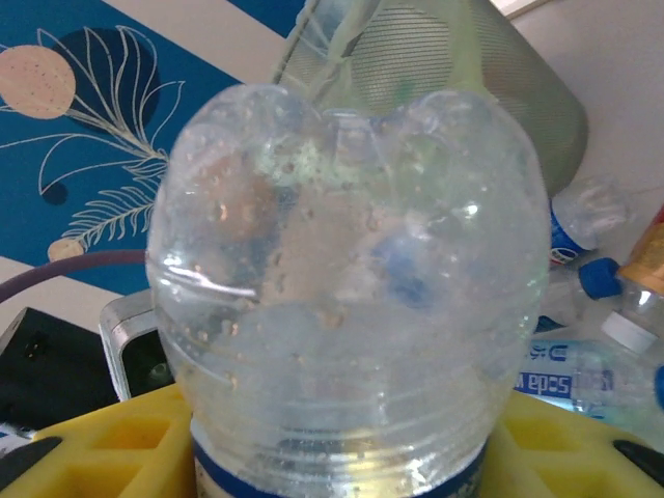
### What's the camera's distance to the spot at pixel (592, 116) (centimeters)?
42.9

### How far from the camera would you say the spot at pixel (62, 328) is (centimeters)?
20.4

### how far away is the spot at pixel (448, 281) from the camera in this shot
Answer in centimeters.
6.8

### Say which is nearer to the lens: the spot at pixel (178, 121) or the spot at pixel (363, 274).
spot at pixel (363, 274)

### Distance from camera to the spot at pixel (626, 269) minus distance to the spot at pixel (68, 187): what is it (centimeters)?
-32.8

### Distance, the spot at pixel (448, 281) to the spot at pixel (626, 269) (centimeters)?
29.5

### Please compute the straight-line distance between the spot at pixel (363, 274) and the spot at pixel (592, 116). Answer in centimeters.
47.5

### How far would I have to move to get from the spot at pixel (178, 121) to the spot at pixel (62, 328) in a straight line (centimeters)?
53.8

